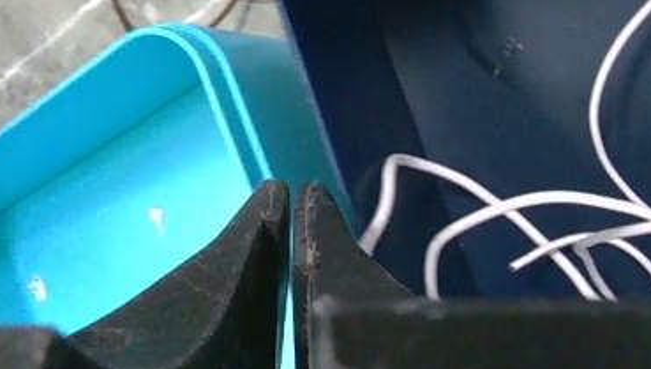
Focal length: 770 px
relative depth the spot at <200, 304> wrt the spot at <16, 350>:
53 mm.
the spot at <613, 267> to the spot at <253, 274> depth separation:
91 mm.
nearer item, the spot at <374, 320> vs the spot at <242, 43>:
The spot at <374, 320>.
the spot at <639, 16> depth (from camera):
174 mm.
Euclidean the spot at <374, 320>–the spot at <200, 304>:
55 mm.
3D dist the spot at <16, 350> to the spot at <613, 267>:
178 mm.
